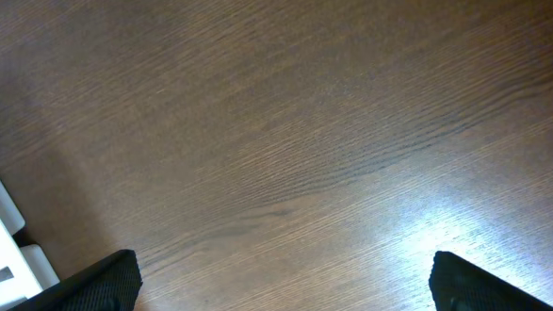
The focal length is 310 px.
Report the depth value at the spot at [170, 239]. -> 33.1 cm
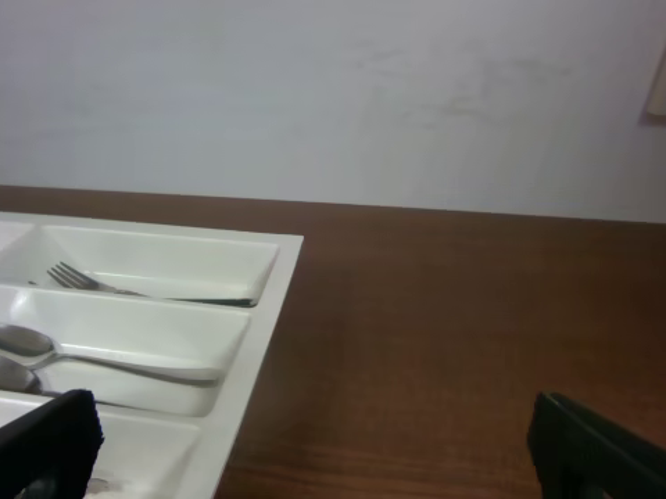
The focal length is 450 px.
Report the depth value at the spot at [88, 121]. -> 59.3 cm
